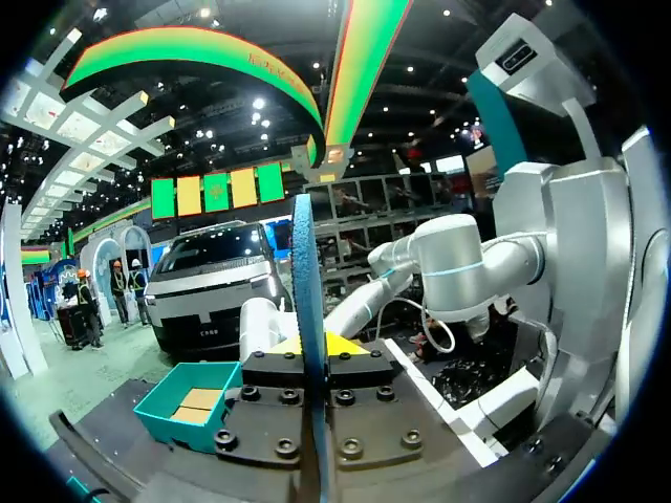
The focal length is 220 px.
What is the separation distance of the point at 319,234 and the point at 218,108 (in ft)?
14.469

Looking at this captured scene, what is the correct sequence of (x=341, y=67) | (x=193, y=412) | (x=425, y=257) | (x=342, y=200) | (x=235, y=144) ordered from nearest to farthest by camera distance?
1. (x=425, y=257)
2. (x=193, y=412)
3. (x=342, y=200)
4. (x=341, y=67)
5. (x=235, y=144)

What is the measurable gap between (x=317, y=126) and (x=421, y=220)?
3.963 meters

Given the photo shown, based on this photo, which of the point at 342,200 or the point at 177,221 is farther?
the point at 177,221

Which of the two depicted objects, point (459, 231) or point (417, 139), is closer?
point (459, 231)

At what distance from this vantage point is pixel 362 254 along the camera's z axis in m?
2.376

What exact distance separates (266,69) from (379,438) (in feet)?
16.256

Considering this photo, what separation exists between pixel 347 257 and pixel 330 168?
4.661 m

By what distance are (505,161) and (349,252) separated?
1.962 metres

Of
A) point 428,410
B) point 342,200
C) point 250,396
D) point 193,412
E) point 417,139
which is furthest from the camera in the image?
point 417,139

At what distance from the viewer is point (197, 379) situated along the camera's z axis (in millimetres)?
701

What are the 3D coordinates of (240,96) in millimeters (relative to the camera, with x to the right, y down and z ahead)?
(-1975, -3477, 3840)

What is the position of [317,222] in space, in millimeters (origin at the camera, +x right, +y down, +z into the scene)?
(-114, -291, 2278)

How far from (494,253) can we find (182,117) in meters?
6.157

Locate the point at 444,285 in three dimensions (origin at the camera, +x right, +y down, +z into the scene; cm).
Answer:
(18.2, 5.5, 31.4)

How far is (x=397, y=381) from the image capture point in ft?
2.151

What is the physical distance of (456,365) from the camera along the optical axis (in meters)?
1.437

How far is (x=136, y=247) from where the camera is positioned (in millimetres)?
4314

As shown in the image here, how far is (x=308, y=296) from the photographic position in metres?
0.080

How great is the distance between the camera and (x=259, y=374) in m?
0.074

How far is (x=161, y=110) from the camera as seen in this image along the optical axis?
3.279 meters

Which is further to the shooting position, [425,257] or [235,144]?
[235,144]

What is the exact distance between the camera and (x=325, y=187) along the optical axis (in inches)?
89.18
